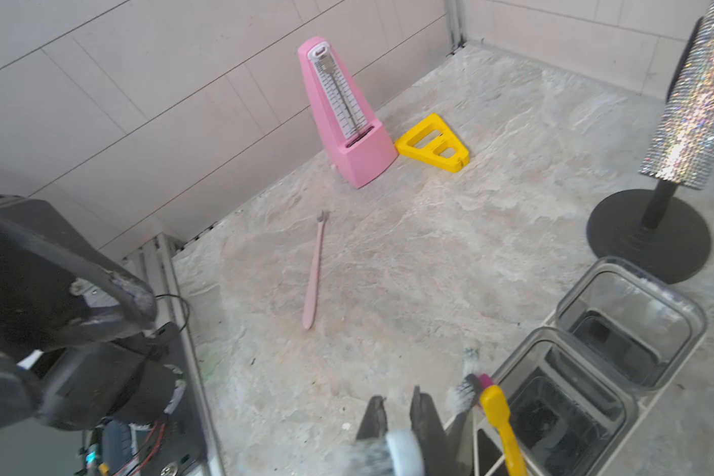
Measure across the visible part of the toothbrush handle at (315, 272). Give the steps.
True size: about 14.7 cm
Endpoints: (306, 330), (323, 230)
Size in pixels = sqrt((323 - 306)^2 + (330 - 230)^2) = 101 px
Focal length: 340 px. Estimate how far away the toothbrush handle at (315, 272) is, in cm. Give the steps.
Depth = focal length * true size / size in pixels = 340 * 14.7 / 101 = 49.5 cm
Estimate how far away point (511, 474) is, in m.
0.21
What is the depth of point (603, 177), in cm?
45.8
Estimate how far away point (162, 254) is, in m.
0.61
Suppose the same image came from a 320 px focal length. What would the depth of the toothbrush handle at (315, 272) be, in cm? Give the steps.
Depth = focal length * true size / size in pixels = 320 * 14.7 / 101 = 46.6 cm
